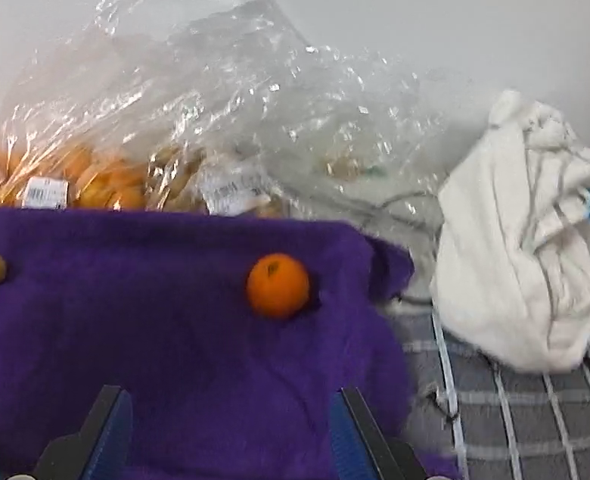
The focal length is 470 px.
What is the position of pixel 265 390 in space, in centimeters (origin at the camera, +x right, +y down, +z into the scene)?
(-1.7, 9.1, 27.4)

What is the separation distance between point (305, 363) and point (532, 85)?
387mm

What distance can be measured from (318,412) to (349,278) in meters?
0.094

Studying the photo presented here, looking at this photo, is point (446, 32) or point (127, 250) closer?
point (127, 250)

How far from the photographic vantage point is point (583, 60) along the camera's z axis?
0.420 metres

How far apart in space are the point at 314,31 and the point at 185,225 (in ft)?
0.733

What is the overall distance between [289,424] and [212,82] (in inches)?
11.71

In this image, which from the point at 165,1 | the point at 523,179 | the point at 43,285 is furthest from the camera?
the point at 165,1

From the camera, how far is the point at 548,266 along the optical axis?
0.944 feet

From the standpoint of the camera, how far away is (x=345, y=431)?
3.88 inches

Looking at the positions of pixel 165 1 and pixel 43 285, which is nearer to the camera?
pixel 43 285

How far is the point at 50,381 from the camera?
10.46 inches

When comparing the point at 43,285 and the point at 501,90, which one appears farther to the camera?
the point at 501,90

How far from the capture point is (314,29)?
41.3cm

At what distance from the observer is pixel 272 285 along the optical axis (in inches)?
11.87

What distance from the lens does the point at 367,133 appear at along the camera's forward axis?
40.7 cm

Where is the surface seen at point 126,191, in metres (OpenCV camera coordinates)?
(-0.149, -0.045, 0.396)

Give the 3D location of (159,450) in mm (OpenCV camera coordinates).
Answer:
(-75, 120, 239)

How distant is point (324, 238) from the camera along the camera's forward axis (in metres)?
0.346

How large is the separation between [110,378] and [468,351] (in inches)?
9.57

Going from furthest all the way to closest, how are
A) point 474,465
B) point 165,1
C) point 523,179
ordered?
1. point 165,1
2. point 523,179
3. point 474,465

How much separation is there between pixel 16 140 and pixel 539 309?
47.0 centimetres

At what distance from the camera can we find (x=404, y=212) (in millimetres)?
405
